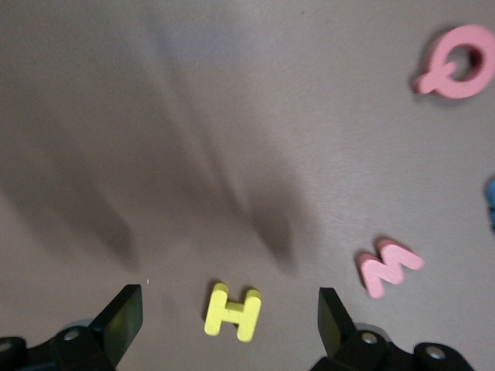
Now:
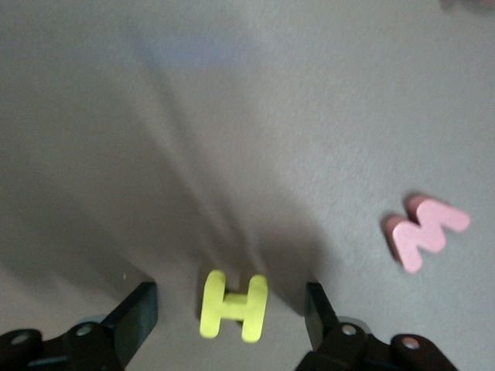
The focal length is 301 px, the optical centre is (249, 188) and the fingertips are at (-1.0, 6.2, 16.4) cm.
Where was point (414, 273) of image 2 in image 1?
[377, 299]
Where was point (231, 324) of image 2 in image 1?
[229, 326]
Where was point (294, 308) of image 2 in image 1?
[280, 318]
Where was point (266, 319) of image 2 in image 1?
[258, 325]
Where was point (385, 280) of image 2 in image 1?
[354, 302]
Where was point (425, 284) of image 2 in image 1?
[385, 308]
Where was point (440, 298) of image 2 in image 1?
[397, 320]
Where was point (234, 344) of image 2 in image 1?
[231, 342]
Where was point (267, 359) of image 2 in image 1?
[256, 355]
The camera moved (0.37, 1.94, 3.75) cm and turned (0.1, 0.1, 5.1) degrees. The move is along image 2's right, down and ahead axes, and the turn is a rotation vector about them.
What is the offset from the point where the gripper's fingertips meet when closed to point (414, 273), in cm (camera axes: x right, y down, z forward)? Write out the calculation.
Match in image 1: (377, 299)
Lens distortion: small
Corrected for the turn = (377, 299) rotated by (-0.1, -0.1, -5.1) degrees = (386, 288)
Shift in x = 386 - 414 = -28 px
Pixels from centre = 386 - 249 = 137 px
Depth = (focal length * move right - pixels from centre * move ahead) / shift = (301 * 0.37 - 137 * 3.75) / (-28) = (111.37 - 513.75) / (-28) = -402.38 / (-28) = 14.4 cm
Right of the camera = (x - centre x) * depth / focal length = (414 - 249) * 14.4 / 301 = 7.9 cm
Down from the camera = (y - centre y) * depth / focal length = (273 - 188) * 14.4 / 301 = 4.1 cm
From the fingertips = (right, down, depth) - fingertips = (7.9, 4.1, 14.4) - (-1.0, 6.2, 16.4) = (8.9, -2.1, -2.0) cm
Between the fingers? no
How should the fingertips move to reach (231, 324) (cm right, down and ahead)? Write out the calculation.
Match in image 1: (229, 326)
Lens distortion: small
Corrected for the turn = (229, 326) rotated by (-0.1, -0.1, -5.1) degrees = (241, 328)
Shift in x = 241 - 231 = 10 px
Pixels from centre = 241 - 249 = -8 px
Depth = (focal length * move right - pixels from centre * move ahead) / shift = (301 * 0.37 - (-8) * 3.75) / 10 = (111.37 - (-30)) / 10 = 141.37 / 10 = 14.1 cm
Right of the camera = (x - centre x) * depth / focal length = (231 - 249) * 14.1 / 301 = -0.8 cm
Down from the camera = (y - centre y) * depth / focal length = (324 - 188) * 14.1 / 301 = 6.4 cm
From the fingertips = (right, down, depth) - fingertips = (-0.8, 6.4, 14.1) - (-1.0, 6.2, 16.4) = (0.2, 0.2, -2.3) cm
Between the fingers? yes
